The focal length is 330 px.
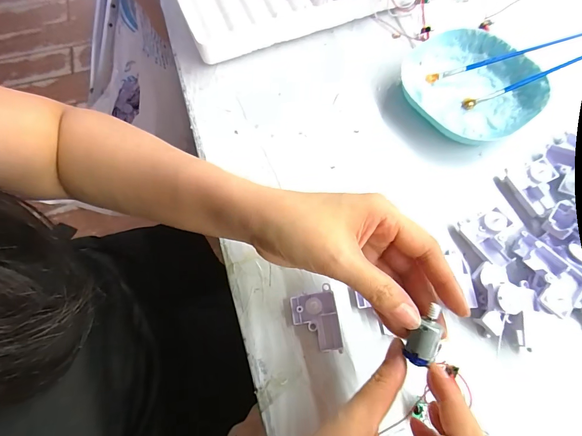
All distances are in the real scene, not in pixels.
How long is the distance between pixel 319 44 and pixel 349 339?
32.0 cm

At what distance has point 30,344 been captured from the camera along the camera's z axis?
16.8cm

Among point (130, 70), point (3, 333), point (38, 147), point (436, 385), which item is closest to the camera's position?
point (3, 333)

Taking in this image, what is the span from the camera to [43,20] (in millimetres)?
1470

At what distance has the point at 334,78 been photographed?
35.9cm

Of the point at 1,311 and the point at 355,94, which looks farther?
the point at 355,94

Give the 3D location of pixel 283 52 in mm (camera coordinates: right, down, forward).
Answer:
(-8, -189, 375)

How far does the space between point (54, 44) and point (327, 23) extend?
1.603m

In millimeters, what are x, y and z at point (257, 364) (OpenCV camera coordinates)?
(-26, 115, 257)

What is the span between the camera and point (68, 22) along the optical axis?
145.6cm

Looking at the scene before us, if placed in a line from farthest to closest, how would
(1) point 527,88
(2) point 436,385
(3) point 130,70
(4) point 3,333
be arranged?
(3) point 130,70
(1) point 527,88
(2) point 436,385
(4) point 3,333

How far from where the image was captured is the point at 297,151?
34.0 cm

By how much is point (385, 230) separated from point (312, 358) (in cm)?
12.5

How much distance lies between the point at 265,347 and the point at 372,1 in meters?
0.388

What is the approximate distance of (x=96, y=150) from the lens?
0.848 feet

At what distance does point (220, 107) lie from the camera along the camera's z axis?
0.346 meters

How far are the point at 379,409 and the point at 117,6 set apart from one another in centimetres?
72.8

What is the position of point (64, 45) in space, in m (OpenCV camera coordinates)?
(-0.983, -0.746, 1.420)

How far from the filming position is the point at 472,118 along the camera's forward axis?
339 mm

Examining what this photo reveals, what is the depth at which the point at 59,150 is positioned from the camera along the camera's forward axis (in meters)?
0.257

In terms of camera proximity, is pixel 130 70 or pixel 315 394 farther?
pixel 130 70

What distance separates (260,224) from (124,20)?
702 millimetres

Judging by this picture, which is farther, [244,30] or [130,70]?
[130,70]
